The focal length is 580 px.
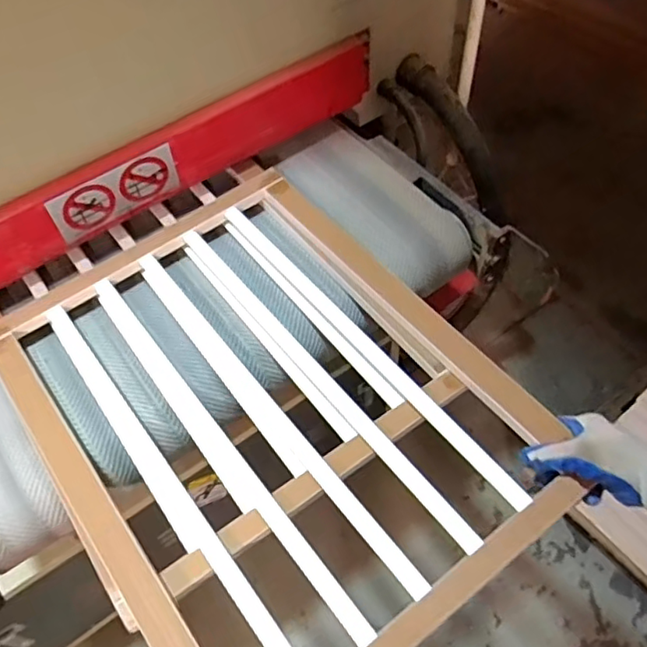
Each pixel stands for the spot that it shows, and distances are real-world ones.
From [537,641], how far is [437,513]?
1.02 m

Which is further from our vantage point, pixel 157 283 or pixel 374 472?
pixel 157 283

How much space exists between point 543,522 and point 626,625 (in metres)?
1.07

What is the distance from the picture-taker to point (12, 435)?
0.70m

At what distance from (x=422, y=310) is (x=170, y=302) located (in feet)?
1.09

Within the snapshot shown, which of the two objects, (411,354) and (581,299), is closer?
(411,354)

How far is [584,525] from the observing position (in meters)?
1.41

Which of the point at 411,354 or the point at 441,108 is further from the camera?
the point at 441,108

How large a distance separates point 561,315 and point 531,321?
0.301 feet

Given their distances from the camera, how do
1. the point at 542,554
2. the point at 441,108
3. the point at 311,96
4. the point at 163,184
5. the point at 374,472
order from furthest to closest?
the point at 542,554, the point at 441,108, the point at 311,96, the point at 163,184, the point at 374,472

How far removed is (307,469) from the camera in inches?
24.39

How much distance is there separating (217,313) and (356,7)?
1.667ft

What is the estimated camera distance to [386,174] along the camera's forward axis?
3.062 ft

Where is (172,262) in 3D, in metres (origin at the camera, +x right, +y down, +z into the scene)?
(-0.216, -0.084, 0.834)

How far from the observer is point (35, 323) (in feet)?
2.50

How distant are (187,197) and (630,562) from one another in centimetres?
126.0

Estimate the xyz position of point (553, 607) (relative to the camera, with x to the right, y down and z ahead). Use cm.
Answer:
(56.1, 69.5, 138.8)

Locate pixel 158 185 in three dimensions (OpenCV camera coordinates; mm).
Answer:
(-238, -195, 851)

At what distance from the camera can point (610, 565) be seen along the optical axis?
1415 mm

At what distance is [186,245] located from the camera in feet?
2.73

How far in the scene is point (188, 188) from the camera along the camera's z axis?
0.91m

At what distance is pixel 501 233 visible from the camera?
870 millimetres

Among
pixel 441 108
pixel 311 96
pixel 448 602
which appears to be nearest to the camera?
pixel 448 602
